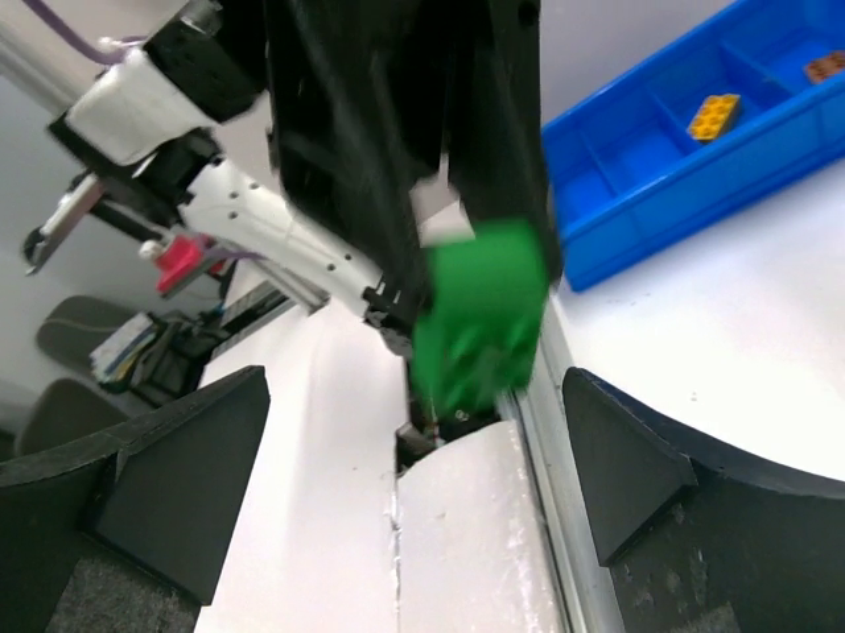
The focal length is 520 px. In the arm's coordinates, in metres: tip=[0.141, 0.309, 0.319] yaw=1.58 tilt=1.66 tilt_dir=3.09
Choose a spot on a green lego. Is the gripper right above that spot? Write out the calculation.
Green lego: pixel (477, 336)
Where the gripper would land: (413, 379)
Offset right in the picture ≈ 0.024 m
Offset up in the picture ≈ 0.000 m
Picture right, in the arm's axes = (cos(yaw), sin(yaw)) = (cos(1.58), sin(1.58)) = (-0.009, 1.000)
Picture up, in the arm's axes = (-sin(yaw), cos(yaw)) = (-1.000, -0.009)
Move = offset right · picture right + offset up · picture up = 0.024 · (-0.009, 1.000) + 0.000 · (-1.000, -0.009) = (0.000, 0.024) m
New position = tip + move = (0.141, 0.309) + (0.000, 0.024) = (0.141, 0.333) m
Distance to move = √(0.000² + 0.024²) = 0.024 m
Lined up (within 0.02 m)? 0.024 ≥ 0.02, so no
